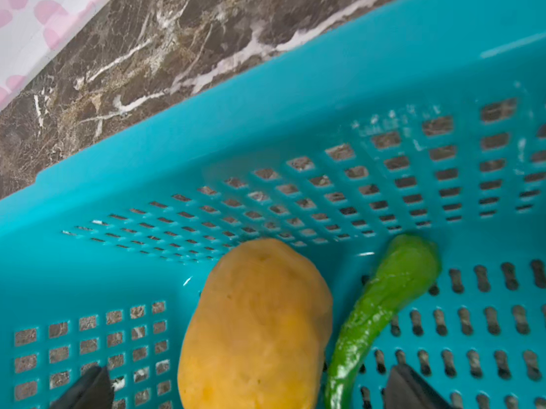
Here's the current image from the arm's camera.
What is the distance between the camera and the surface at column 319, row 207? about 12.0 cm
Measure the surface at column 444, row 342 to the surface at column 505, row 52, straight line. about 12.3 cm
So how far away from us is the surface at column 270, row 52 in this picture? about 19.6 cm
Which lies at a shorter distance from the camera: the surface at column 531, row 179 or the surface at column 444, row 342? the surface at column 531, row 179
